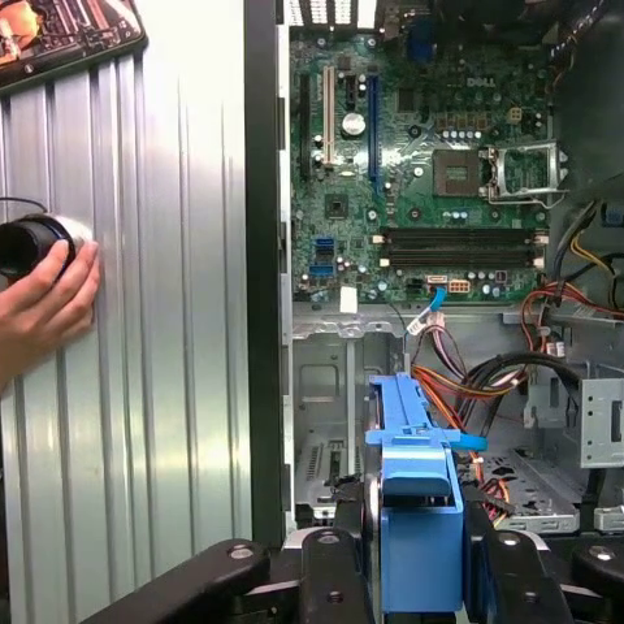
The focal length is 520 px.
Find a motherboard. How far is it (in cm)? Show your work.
Location: (424, 168)
Edges: (425, 34), (425, 299)
Span in pixels = 299 - 34 = 265 px
Actual span: about 23.3 cm
Depth = focal length * actual span / span in pixels = 520 * 23.3 / 265 = 45.7 cm
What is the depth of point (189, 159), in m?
0.476
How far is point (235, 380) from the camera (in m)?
0.488
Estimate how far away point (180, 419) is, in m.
0.487
